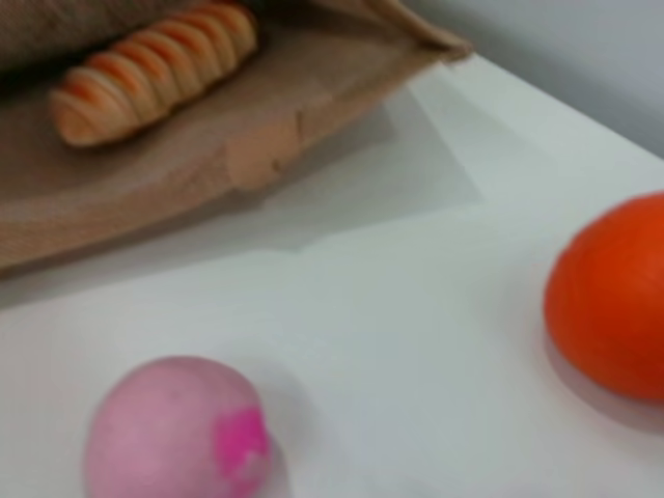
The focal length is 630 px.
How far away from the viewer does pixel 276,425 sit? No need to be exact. 241mm
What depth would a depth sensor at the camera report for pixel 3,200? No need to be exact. 297mm
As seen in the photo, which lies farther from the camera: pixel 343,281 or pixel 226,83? pixel 226,83
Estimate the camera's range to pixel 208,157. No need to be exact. 298mm
